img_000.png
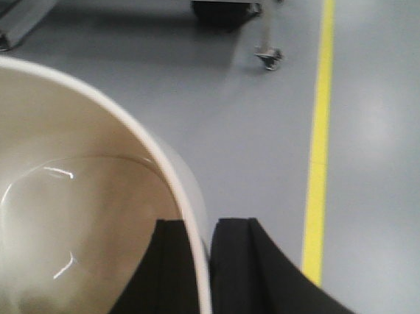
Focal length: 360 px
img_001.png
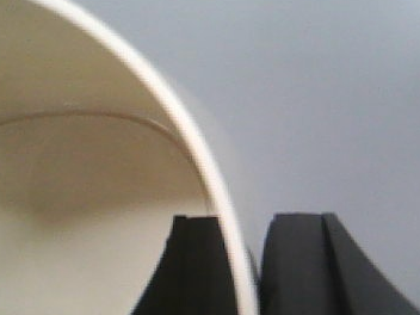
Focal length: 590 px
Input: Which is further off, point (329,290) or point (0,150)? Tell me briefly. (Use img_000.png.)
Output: Point (329,290) is farther.
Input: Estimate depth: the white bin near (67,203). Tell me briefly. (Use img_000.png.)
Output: Its depth is about 19 cm.
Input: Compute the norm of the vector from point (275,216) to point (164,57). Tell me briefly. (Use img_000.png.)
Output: They're about 103 cm apart.
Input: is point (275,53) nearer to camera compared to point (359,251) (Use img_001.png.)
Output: no
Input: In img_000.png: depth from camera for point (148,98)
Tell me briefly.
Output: Estimated at 162 cm.
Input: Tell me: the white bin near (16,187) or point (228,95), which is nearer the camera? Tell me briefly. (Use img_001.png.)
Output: The closer one is the white bin near (16,187).
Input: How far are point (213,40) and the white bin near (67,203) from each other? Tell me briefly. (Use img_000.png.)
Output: It's about 179 cm.
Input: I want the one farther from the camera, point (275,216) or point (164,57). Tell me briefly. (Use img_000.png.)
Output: Point (164,57) is deeper.
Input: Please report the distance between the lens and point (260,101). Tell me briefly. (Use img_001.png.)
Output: Approximately 143 cm.
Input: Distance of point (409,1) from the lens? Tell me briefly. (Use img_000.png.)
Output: It's roughly 193 cm from the lens.
